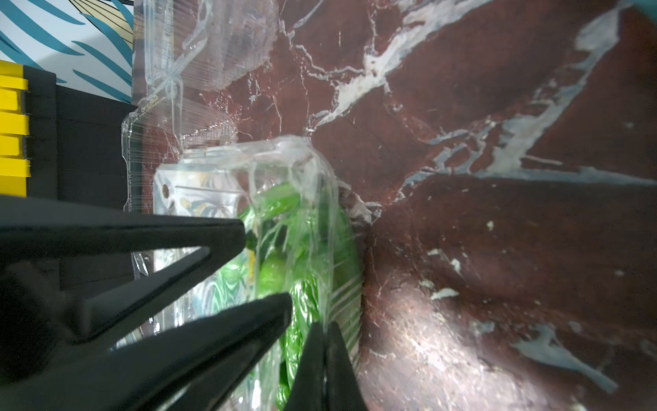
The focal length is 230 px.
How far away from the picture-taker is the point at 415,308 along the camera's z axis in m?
0.115

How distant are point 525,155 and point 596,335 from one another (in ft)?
0.201

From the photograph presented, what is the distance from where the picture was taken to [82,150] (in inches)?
14.05

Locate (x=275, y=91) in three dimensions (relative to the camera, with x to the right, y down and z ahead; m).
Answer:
(-0.037, -0.082, 0.181)

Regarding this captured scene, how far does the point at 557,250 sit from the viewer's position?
83 mm

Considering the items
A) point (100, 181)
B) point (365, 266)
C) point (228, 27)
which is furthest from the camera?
point (100, 181)

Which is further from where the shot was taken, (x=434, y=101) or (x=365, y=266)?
(x=365, y=266)

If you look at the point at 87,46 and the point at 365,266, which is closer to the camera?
the point at 365,266

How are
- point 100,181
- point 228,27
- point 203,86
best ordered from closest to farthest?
point 228,27
point 203,86
point 100,181

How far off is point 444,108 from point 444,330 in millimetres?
95

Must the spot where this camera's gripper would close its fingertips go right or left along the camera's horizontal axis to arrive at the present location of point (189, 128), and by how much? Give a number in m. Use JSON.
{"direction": "left", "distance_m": 0.168}

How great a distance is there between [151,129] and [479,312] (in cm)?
47.9

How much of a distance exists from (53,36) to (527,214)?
730mm

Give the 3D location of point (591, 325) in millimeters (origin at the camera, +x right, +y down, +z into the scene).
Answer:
(91, 39, 78)

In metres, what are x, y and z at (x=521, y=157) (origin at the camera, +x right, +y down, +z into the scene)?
(0.077, -0.016, 0.089)

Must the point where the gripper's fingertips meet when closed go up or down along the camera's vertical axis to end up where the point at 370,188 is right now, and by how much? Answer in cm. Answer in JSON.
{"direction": "up", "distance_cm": 5.8}

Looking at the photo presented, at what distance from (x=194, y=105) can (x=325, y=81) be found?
0.205 meters

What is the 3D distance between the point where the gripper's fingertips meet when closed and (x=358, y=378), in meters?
0.066

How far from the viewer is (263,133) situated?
0.631 feet

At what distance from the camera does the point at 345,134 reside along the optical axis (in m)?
0.140

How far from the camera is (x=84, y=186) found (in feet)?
1.184

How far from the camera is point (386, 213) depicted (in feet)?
0.408

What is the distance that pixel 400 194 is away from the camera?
0.391 feet

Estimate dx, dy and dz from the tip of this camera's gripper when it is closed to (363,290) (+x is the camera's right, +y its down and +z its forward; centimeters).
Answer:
(2.3, -0.3, 3.8)

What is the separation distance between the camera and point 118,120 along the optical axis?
0.392 meters

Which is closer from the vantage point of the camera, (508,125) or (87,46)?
(508,125)

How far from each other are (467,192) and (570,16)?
0.064 m
